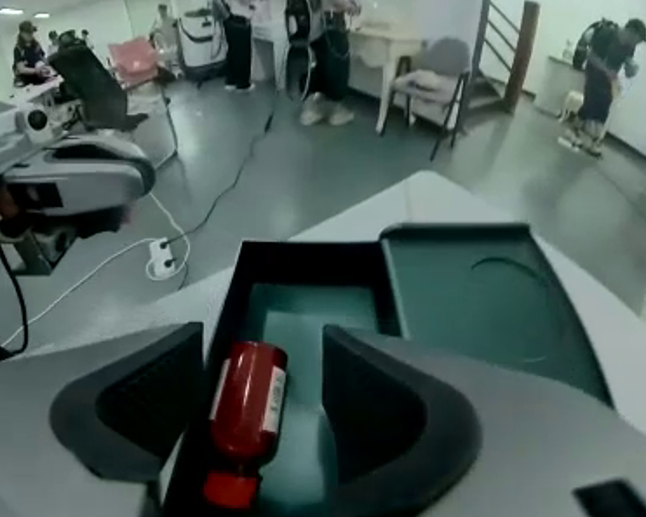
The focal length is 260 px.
please estimate depth for the point at (185, 197)
(in feet)
Answer: Approx. 4.6 feet.
I want to know how far the point at (417, 122) is from the camera. (in feet)
Answer: Approx. 7.1 feet.
How far is the red bottle at (246, 406) away from the point at (183, 251)? (in feet)
Answer: Approx. 3.9 feet.
Distance of the point at (432, 21) from the lens? (in feet)
Answer: Approx. 4.8 feet.
Estimate the camera's range to the red bottle at (246, 406). (in feet)
Answer: Approx. 0.5 feet.
By how much does the camera's distance to the point at (401, 120) exceed its distance to the point at (188, 188)? (in feet)
Answer: Approx. 2.4 feet.
Not the pixel distance, the real one: how far is the point at (180, 307) from the point at (185, 197)? (in feet)
Answer: Approx. 4.6 feet.
Is the point at (180, 307) less than 0.4 feet out from the lens?
Answer: No.
